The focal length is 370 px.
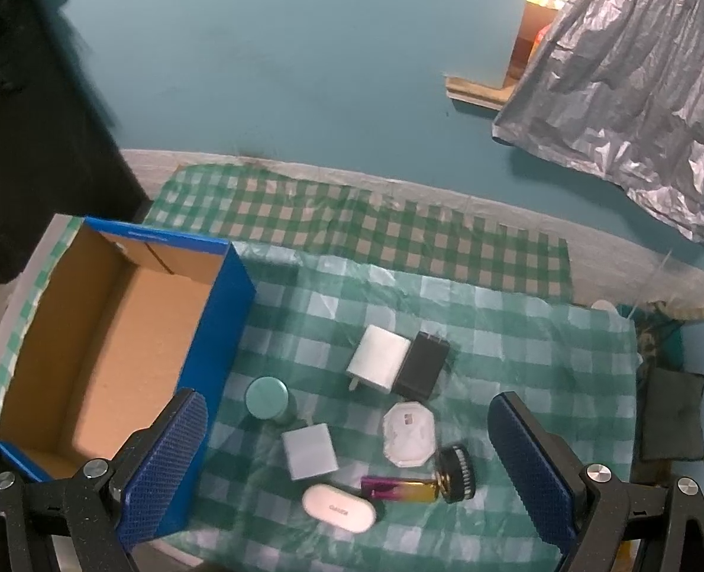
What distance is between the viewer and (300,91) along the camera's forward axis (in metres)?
0.714

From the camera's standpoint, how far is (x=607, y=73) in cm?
42.7

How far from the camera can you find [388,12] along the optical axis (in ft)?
1.656

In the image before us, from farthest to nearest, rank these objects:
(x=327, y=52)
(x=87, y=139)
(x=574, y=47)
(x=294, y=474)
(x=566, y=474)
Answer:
(x=87, y=139)
(x=327, y=52)
(x=574, y=47)
(x=294, y=474)
(x=566, y=474)

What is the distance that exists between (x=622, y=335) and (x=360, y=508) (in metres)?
0.407

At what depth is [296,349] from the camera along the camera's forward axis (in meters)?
0.409

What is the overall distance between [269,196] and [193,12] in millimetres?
528

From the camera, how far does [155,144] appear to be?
96.5cm

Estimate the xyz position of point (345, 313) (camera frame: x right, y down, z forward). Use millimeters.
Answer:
(-7, 32, 429)

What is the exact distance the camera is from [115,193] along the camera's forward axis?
1.056 metres

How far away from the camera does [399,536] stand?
1.024 ft

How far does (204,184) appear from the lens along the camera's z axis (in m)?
0.967

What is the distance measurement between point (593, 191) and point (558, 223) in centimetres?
14.5

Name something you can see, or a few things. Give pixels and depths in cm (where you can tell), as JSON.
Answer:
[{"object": "white oval case", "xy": [340, 508], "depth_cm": 30.6}, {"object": "grey square box", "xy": [310, 452], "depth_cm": 33.2}, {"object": "white octagonal case", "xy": [408, 436], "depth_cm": 34.4}, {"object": "silver sheet", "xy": [686, 90]}, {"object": "black charger", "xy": [423, 368], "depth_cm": 35.8}, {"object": "purple-gold lighter", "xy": [399, 490], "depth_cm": 32.8}]

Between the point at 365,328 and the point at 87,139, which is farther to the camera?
the point at 87,139

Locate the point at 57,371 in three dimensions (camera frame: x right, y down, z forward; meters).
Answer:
(-0.379, 0.108, 0.347)

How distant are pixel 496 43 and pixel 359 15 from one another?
246 millimetres

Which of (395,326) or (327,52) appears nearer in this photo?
(395,326)
